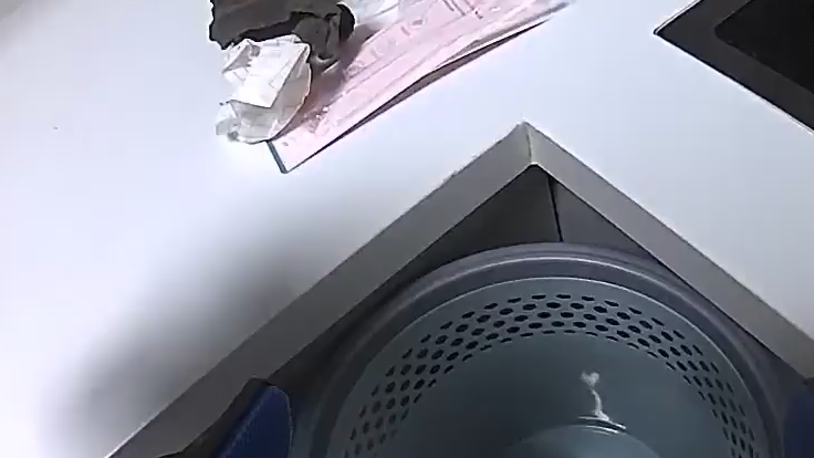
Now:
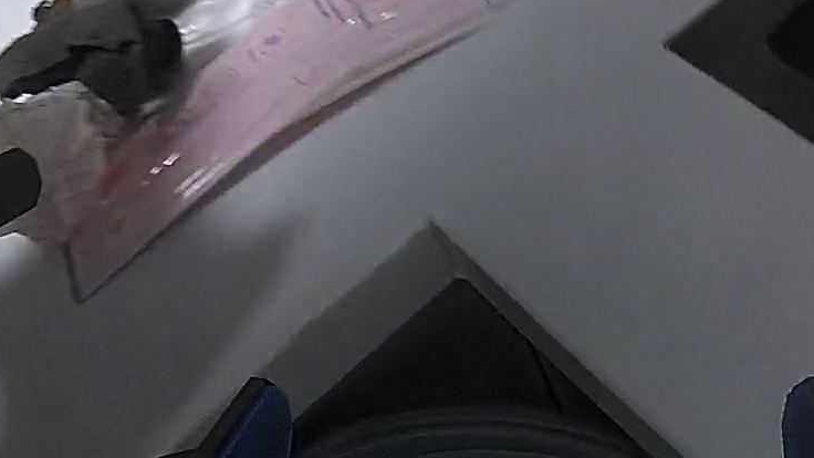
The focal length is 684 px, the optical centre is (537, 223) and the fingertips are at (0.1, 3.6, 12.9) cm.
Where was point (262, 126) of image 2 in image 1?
[414, 71]
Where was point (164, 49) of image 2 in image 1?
[347, 22]
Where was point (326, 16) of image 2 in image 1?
[452, 10]
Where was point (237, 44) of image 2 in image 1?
[392, 24]
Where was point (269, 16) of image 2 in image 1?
[414, 8]
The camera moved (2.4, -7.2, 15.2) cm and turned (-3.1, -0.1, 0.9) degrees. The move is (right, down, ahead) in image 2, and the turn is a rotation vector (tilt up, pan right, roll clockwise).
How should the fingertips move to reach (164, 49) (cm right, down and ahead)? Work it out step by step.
Match in image 1: (347, 22)
Lens distortion: too large to triangulate
Depth: about 21.7 cm
Right of the camera: about -13.7 cm
Down from the camera: about -6.4 cm
Offset = (right, down, depth) - fingertips = (-13.7, -6.4, 21.7) - (0.1, 3.6, 12.9) = (-13.8, -10.0, 8.8) cm
Would closing now pinch that exact spot? no
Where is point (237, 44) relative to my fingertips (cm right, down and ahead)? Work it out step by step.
Match in image 1: (392, 24)
Lens distortion: too large to triangulate
Depth: about 23.8 cm
Right of the camera: about -11.5 cm
Down from the camera: about -6.9 cm
Offset = (right, down, depth) - fingertips = (-11.5, -6.9, 23.8) - (0.1, 3.6, 12.9) = (-11.6, -10.5, 10.9) cm
Would closing now pinch that exact spot? no
